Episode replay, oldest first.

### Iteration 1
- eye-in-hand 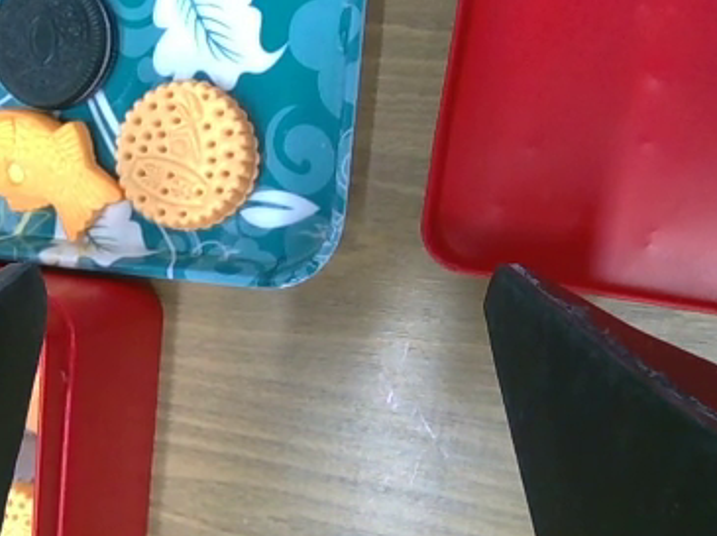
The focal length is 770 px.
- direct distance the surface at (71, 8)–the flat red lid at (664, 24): 18.0 centimeters
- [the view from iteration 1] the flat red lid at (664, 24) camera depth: 22.2 centimeters
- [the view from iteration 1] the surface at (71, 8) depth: 24.5 centimeters

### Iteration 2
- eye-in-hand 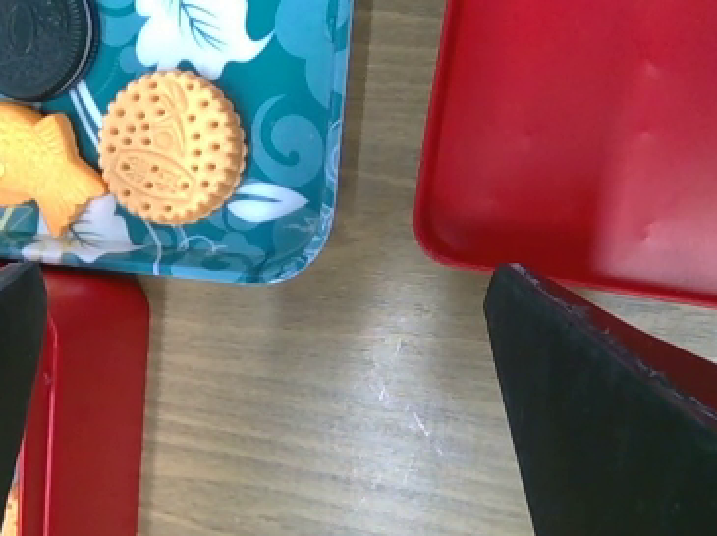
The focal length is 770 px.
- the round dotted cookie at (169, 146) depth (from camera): 23.2 centimeters
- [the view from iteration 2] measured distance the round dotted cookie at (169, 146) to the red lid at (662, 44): 14.1 centimeters
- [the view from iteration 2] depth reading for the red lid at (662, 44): 21.6 centimeters

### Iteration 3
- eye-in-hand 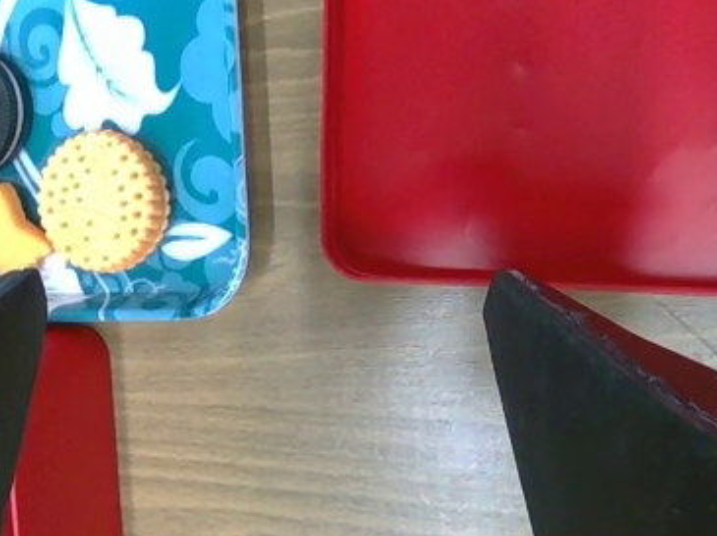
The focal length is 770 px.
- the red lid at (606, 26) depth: 21.5 centimeters
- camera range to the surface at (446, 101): 22.8 centimeters
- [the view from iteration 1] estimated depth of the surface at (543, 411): 13.1 centimeters
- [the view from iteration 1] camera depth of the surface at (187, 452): 26.2 centimeters
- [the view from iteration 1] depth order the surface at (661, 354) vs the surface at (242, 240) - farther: the surface at (242, 240)
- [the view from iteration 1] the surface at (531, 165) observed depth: 23.1 centimeters
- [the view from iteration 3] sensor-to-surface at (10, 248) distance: 25.8 centimeters
